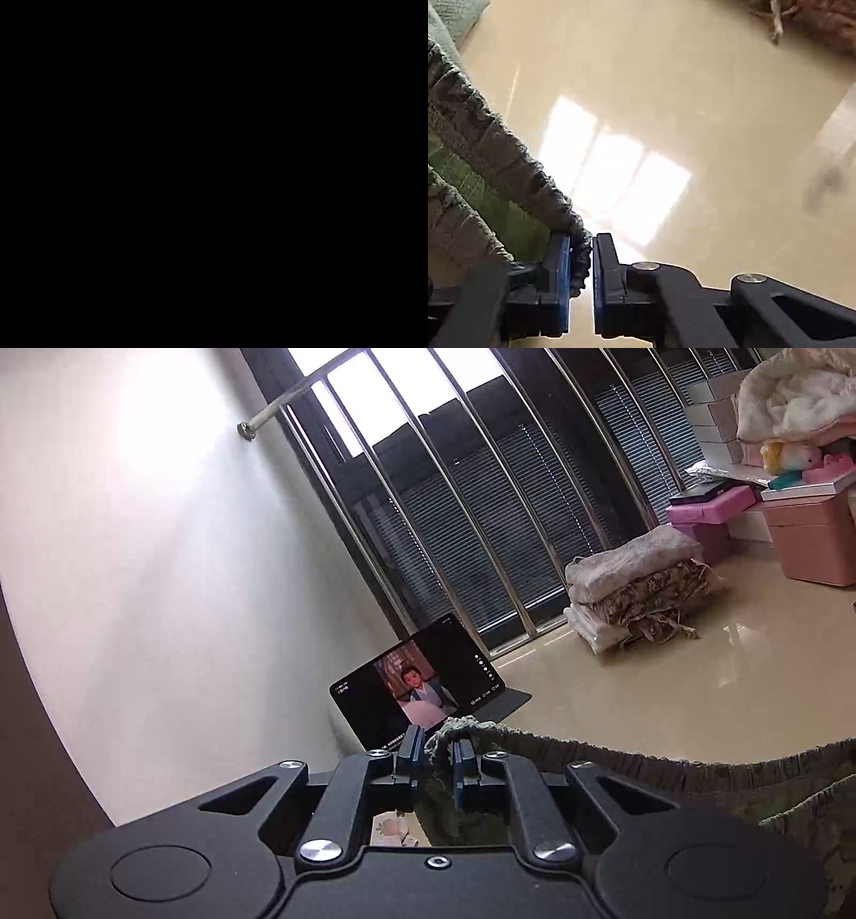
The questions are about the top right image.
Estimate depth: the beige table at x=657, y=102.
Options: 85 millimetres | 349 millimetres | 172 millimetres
349 millimetres
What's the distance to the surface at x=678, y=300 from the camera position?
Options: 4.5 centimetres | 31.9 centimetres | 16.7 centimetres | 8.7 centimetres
8.7 centimetres
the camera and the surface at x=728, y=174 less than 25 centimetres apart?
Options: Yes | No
No
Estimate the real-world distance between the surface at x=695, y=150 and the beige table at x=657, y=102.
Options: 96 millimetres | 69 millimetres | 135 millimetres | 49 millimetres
49 millimetres
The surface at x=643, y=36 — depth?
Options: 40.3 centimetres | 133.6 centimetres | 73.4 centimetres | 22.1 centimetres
40.3 centimetres
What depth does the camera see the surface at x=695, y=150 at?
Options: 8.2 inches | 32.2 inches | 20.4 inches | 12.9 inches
12.9 inches
